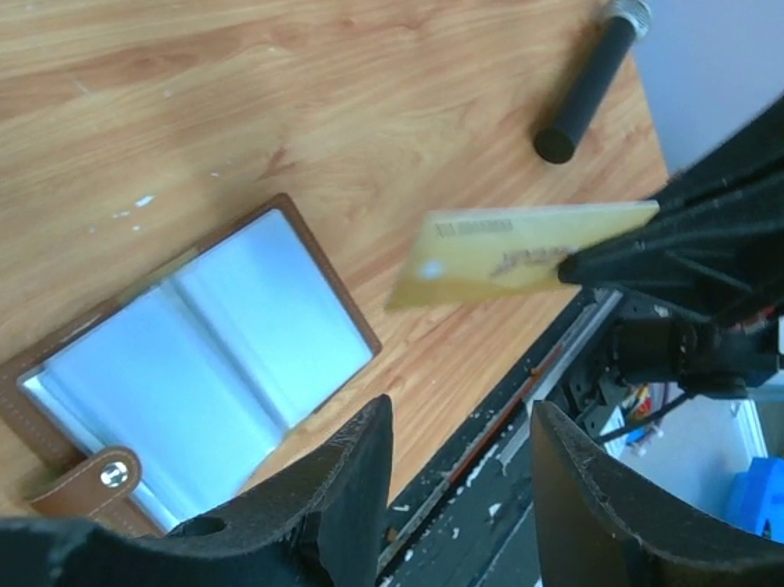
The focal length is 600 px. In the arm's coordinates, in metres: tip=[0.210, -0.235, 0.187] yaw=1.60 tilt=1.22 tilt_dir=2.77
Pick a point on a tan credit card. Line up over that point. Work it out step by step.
Tan credit card: at (491, 252)
Spot straight below the gripper: (183, 416)
Error right in the picture ≈ 0.029 m
Error up in the picture ≈ 0.050 m
Picture right, in the arm's axes = (cos(yaw), sin(yaw)) = (cos(1.60), sin(1.60)) = (-0.029, 1.000)
Picture up, in the arm's axes = (-sin(yaw), cos(yaw)) = (-1.000, -0.029)
Move = error right · picture right + error up · picture up = 0.029 · (-0.029, 1.000) + 0.050 · (-1.000, -0.029) = (-0.051, 0.028) m
Goal = tip + move = (0.210, -0.235) + (-0.051, 0.028) = (0.159, -0.207) m
Length of the move = √((-0.051)² + 0.028²) = 0.058 m
Lined up already (within 0.02 m)? 0.058 ≥ 0.02, so no
